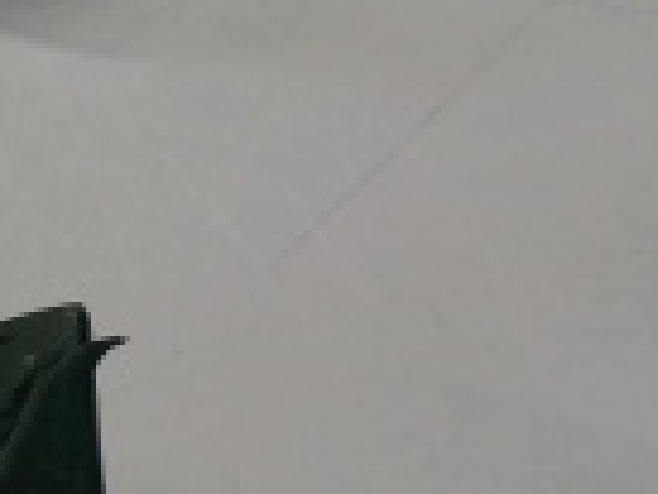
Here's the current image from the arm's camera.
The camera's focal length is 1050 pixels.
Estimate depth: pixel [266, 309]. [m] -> 0.212 m
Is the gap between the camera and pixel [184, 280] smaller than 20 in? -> Yes
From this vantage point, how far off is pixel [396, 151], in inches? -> 9.9 in
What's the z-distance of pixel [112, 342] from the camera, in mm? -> 206 mm
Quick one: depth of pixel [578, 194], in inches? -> 8.9 in
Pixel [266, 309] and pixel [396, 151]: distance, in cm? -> 6.1 cm
